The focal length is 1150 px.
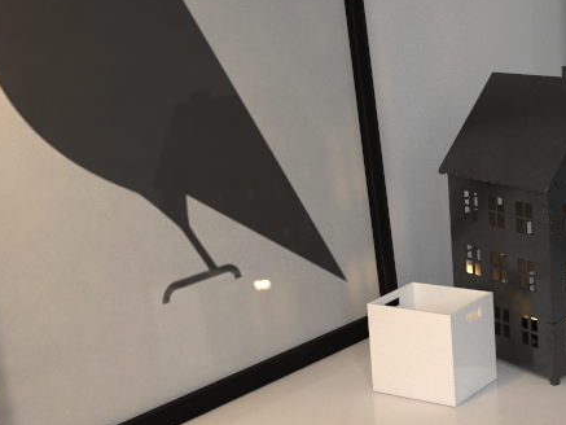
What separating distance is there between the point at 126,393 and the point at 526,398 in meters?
0.30

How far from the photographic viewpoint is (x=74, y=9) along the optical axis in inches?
32.9

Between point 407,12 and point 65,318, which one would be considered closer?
point 65,318

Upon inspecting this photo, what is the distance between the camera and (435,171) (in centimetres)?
127

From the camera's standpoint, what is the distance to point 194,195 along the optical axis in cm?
92

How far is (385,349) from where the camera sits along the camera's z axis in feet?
2.99

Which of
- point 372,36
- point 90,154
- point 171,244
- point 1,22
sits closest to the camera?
point 1,22

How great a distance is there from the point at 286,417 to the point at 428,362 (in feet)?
0.38

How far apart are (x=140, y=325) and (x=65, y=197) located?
0.12 meters

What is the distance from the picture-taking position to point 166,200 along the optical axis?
898 millimetres

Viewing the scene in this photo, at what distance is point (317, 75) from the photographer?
101cm

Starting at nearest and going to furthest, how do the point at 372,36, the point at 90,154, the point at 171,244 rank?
the point at 90,154 → the point at 171,244 → the point at 372,36

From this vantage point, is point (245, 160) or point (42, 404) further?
point (245, 160)

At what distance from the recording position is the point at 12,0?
2.62 feet

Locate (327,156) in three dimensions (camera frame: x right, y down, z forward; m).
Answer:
(0.04, -0.05, 1.02)

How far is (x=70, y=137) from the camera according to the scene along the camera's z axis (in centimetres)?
84

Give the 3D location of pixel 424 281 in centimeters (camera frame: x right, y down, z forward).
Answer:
(16, 8, 127)

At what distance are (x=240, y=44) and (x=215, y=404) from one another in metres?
0.29

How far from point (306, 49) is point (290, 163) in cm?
10

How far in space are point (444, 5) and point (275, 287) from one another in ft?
1.44

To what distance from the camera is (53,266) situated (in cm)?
83

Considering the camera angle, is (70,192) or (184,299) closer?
(70,192)

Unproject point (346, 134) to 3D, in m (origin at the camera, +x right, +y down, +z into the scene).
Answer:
(0.06, -0.07, 1.04)
